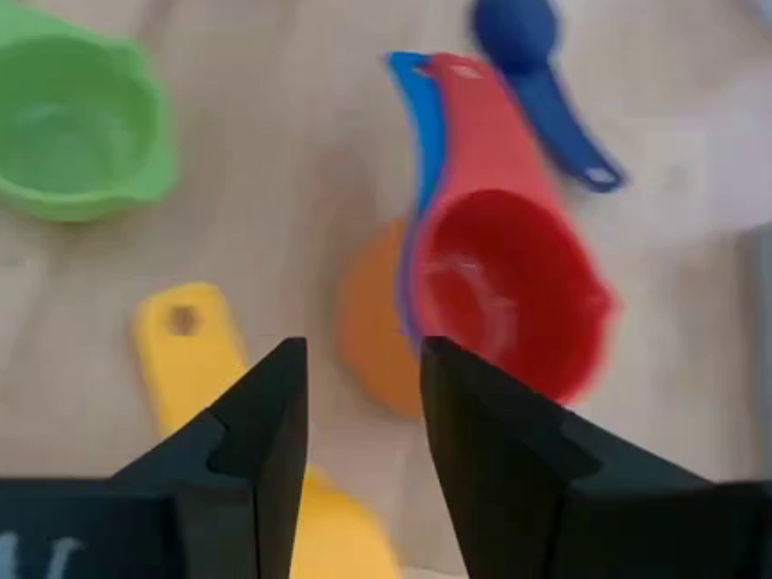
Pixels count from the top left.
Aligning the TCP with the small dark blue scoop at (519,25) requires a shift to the right.
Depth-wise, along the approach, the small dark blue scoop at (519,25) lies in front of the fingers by 21.9 centimetres.
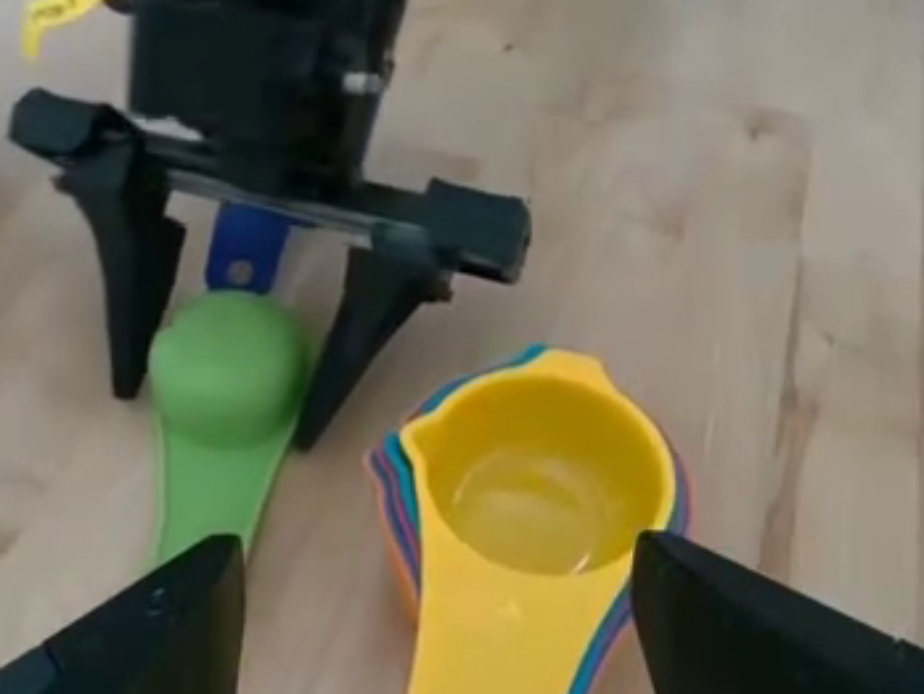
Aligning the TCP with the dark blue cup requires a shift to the left.
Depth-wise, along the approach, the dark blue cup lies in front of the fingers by 26.3 centimetres.
